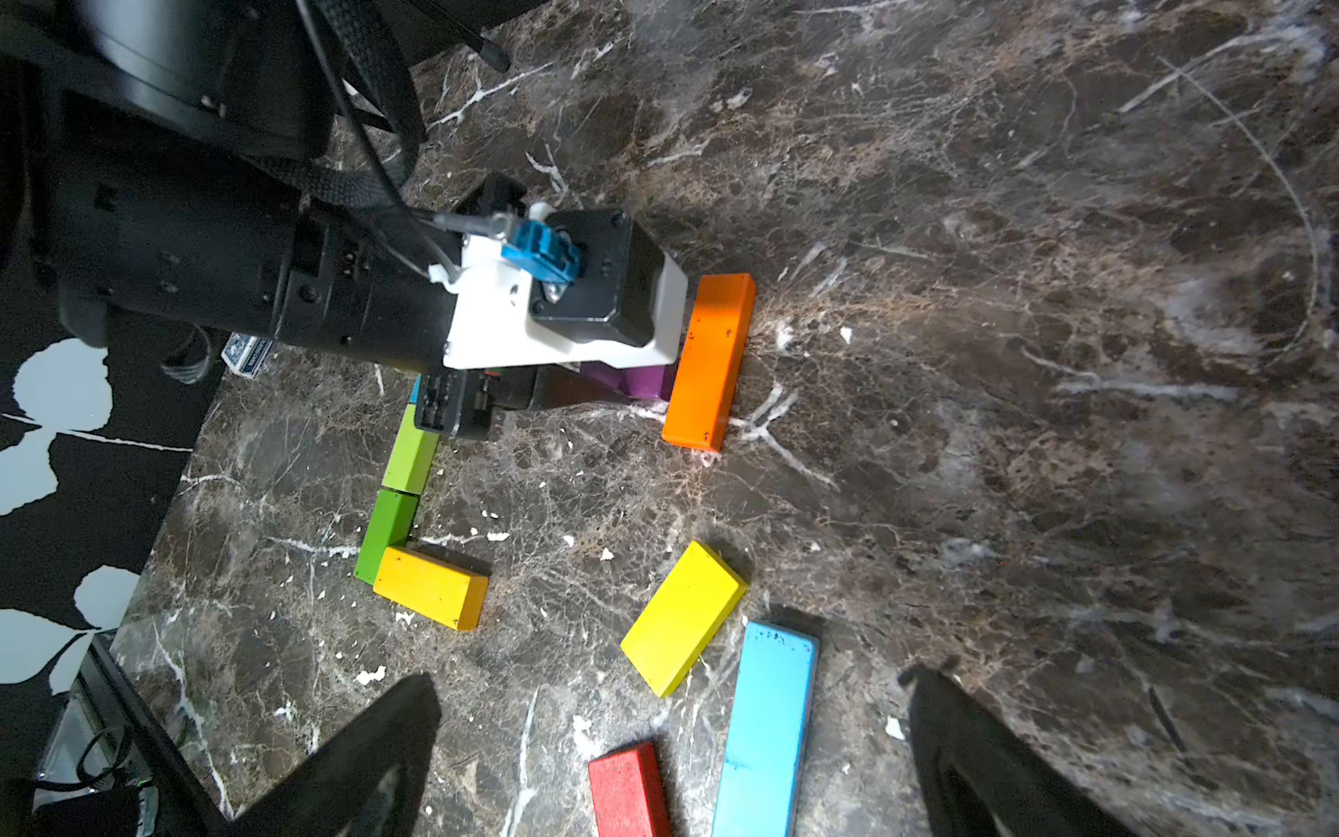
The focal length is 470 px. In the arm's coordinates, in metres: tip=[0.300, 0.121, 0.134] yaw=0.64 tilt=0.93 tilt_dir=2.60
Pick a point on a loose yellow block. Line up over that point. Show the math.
Loose yellow block: at (681, 619)
Spot straight below the gripper: (793, 663)
Offset right in the picture ≈ -0.049 m
Offset up in the picture ≈ 0.016 m
Picture right, in the arm's axes = (cos(yaw), sin(yaw)) = (cos(0.64), sin(0.64)) = (0.802, 0.597)
Picture up, in the arm's axes = (-sin(yaw), cos(yaw)) = (-0.597, 0.802)
Move = offset right × picture right + offset up × picture up = -0.049 × (0.802, 0.597) + 0.016 × (-0.597, 0.802) = (-0.049, -0.016) m
Target = tip + move = (0.300, 0.121) + (-0.049, -0.016) = (0.251, 0.105) m
Distance to move = √((-0.049)² + (-0.016)²) = 0.052 m
Lined up before the move (within 0.02 m)? 0.052 ≥ 0.02, so no
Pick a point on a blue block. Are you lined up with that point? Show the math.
Blue block: at (768, 724)
Spot straight below the gripper: (793, 663)
Offset right in the picture ≈ -0.012 m
Offset up in the picture ≈ -0.021 m
Picture right, in the arm's axes = (cos(yaw), sin(yaw)) = (cos(0.64), sin(0.64)) = (0.802, 0.597)
Picture up, in the arm's axes = (-sin(yaw), cos(yaw)) = (-0.597, 0.802)
Move = offset right × picture right + offset up × picture up = -0.012 × (0.802, 0.597) + (-0.021) × (-0.597, 0.802) = (0.003, -0.024) m
Target = tip + move = (0.300, 0.121) + (0.003, -0.024) = (0.303, 0.097) m
Distance to move = √(0.003² + (-0.024)²) = 0.024 m
Lined up (within 0.02 m)? 0.024 ≥ 0.02, so no
